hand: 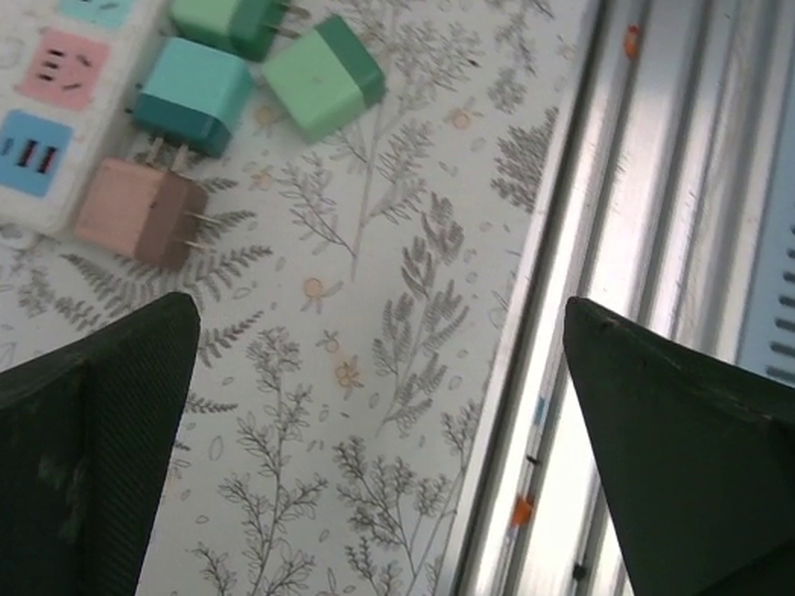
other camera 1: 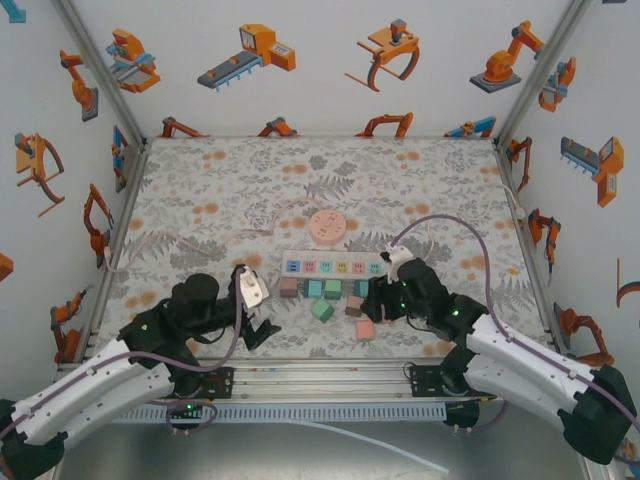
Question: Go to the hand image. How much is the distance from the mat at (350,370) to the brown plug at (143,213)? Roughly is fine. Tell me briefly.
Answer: About 11 centimeters apart.

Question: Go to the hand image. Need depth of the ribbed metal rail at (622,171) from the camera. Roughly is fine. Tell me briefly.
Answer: It's about 28 centimeters away.

